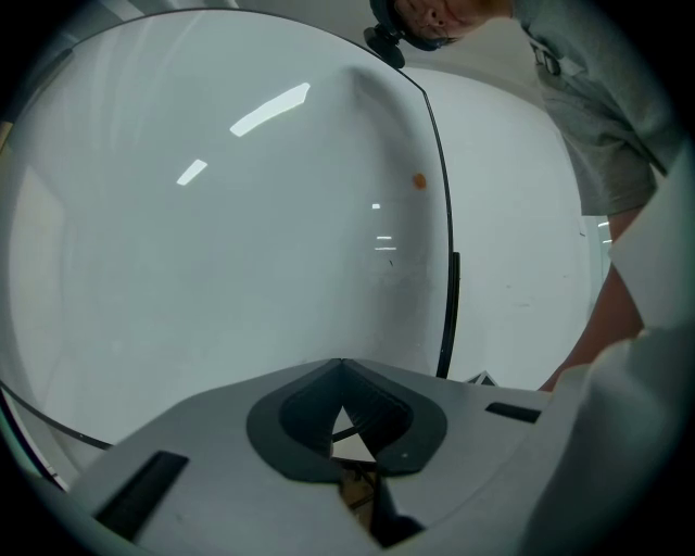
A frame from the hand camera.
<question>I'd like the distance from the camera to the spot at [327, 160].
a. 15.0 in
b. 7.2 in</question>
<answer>b</answer>
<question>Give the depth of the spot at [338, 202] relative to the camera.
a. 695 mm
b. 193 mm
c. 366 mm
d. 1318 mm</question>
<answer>b</answer>
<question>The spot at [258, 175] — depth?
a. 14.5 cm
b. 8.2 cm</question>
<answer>a</answer>
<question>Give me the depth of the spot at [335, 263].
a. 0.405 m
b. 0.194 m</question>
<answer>b</answer>
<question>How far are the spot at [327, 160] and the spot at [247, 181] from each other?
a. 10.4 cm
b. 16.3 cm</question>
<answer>a</answer>
